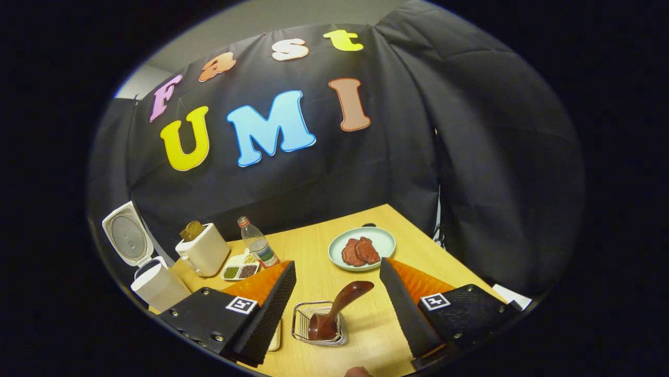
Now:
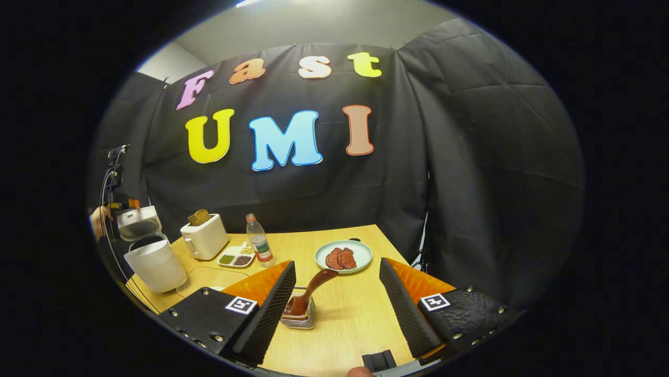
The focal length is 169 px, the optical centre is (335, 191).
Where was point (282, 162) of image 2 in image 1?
[271, 151]
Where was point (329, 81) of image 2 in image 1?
[308, 59]
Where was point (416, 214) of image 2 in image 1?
[430, 187]
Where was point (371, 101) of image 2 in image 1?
[358, 73]
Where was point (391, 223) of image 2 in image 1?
[404, 200]
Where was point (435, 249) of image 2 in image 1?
[455, 222]
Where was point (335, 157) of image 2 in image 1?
[330, 136]
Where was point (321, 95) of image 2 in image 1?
[302, 73]
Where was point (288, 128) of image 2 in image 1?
[271, 112]
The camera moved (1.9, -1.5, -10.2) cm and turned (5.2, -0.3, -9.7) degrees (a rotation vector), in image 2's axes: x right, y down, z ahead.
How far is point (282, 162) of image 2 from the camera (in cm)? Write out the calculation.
Match in image 1: (271, 151)
Lens distortion: too large to triangulate
Estimated depth ≈ 78.3 cm
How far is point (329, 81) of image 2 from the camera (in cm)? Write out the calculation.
Match in image 1: (308, 59)
Lens distortion: too large to triangulate
Estimated depth ≈ 73.5 cm
